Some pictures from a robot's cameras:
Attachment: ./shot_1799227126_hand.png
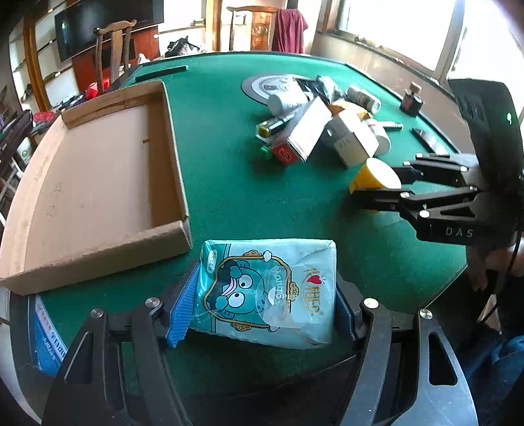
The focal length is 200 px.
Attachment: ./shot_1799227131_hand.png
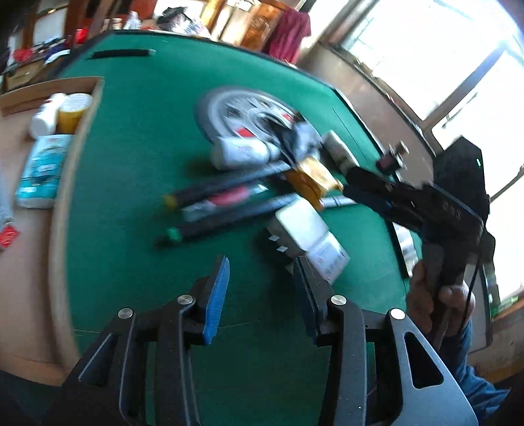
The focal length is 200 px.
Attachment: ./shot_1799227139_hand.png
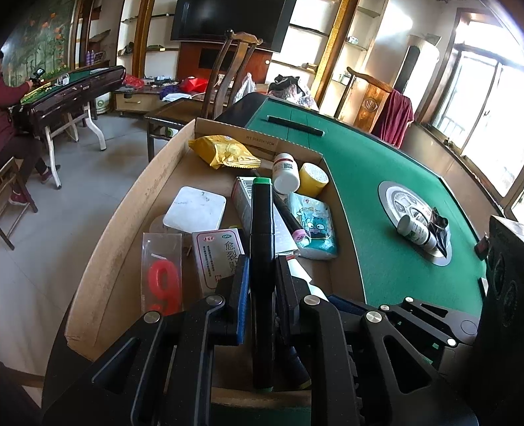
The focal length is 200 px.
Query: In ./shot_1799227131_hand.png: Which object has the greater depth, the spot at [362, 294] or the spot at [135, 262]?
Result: Farther: the spot at [362, 294]
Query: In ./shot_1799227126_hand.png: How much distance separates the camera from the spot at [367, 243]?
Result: I'd estimate 0.162 m.
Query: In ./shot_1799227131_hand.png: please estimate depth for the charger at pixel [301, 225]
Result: It's 0.196 m away.
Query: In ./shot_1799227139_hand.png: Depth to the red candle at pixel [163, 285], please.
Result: Close to 0.120 m.
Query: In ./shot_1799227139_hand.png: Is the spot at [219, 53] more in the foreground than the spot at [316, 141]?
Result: Nope
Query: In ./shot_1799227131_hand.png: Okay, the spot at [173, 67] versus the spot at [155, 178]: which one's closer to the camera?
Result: Closer: the spot at [155, 178]
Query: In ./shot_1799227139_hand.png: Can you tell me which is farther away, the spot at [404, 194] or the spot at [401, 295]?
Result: The spot at [404, 194], I'd say.
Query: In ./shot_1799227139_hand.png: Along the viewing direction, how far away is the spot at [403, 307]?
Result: Maybe 0.113 m.
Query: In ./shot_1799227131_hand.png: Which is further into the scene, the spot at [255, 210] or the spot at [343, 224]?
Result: That's the spot at [343, 224].
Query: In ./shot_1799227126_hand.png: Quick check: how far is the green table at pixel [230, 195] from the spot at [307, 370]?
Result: Best guess: 0.153 m.
